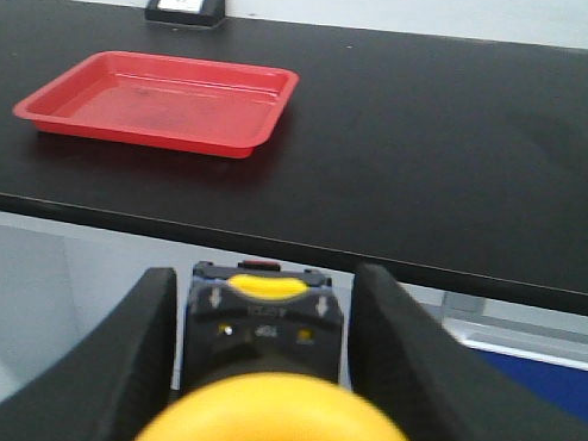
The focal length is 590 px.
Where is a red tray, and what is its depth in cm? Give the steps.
Position in the image: (196, 105)
Edges: (42, 87), (279, 116)
Size in the image = sqrt((279 - 42)**2 + (116 - 87)**2) = 239 px
Actual size ~ 33.0 cm
Distance from the camera = focal length * actual size / size in the image = 590 * 33.0 / 239 = 81.5 cm
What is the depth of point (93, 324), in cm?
131.6
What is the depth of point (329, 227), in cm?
59.7
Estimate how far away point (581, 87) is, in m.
0.949
